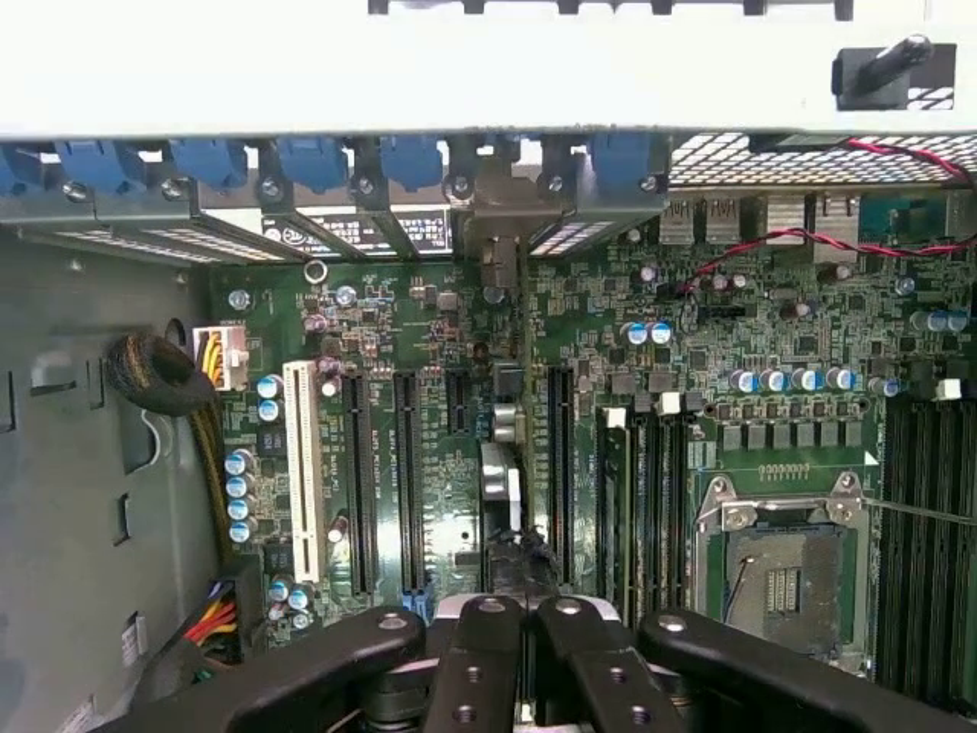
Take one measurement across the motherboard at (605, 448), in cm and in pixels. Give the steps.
Real span ~ 30.1 cm
Edge pixels: (228, 448), (953, 448)
Span in pixels = 953 - 228 = 725 px
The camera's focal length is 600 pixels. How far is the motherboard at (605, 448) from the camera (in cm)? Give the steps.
Depth = focal length * real span / span in pixels = 600 * 30.1 / 725 = 24.9 cm
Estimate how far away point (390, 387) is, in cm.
24.0
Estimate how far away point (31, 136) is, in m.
0.086
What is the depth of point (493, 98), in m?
0.087
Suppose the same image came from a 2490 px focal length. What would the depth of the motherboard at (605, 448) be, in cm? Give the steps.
Depth = focal length * real span / span in pixels = 2490 * 30.1 / 725 = 103.4 cm
